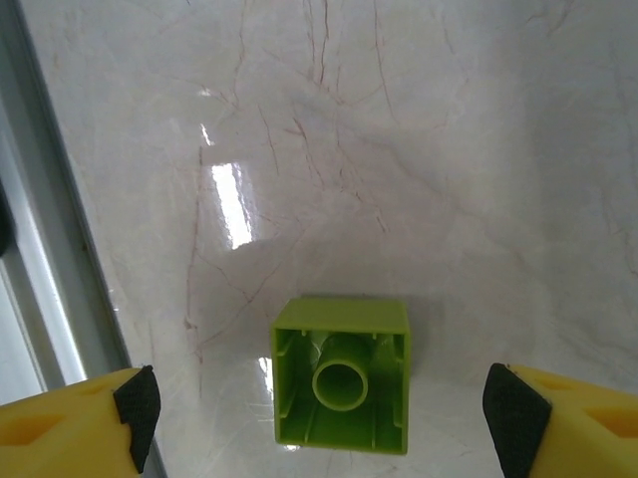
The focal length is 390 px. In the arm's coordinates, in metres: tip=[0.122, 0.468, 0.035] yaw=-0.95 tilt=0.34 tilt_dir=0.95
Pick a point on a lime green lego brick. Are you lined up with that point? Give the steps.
Lime green lego brick: pixel (340, 346)
Where the gripper would land: (321, 381)
Error right in the picture ≈ 0.004 m
Error up in the picture ≈ 0.007 m
Picture right, in the arm's axes = (cos(yaw), sin(yaw)) = (cos(-0.95), sin(-0.95)) = (0.582, -0.813)
Picture up, in the arm's axes = (-sin(yaw), cos(yaw)) = (0.813, 0.582)
Move = error right · picture right + error up · picture up = 0.004 · (0.582, -0.813) + 0.007 · (0.813, 0.582) = (0.008, 0.001) m
Target = tip + move = (0.122, 0.468) + (0.008, 0.001) = (0.130, 0.469) m
Distance to move = √(0.008² + 0.001²) = 0.008 m
Lined up (within 0.02 m)? 0.008 < 0.02, so yes
